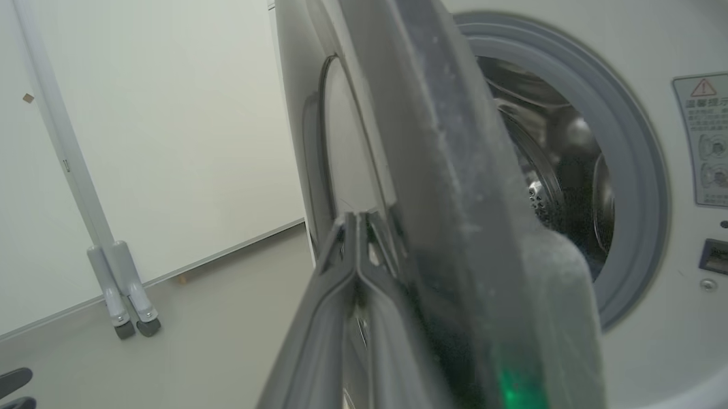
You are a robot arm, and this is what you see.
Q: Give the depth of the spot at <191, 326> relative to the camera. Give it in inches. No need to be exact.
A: 38 inches
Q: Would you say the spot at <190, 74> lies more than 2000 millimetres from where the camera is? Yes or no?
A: no
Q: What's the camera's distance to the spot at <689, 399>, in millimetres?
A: 241 millimetres
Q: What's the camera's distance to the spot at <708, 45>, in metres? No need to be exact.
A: 0.20 metres
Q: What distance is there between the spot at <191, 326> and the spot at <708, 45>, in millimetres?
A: 1168 millimetres
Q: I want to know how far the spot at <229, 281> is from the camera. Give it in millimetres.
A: 1213 millimetres
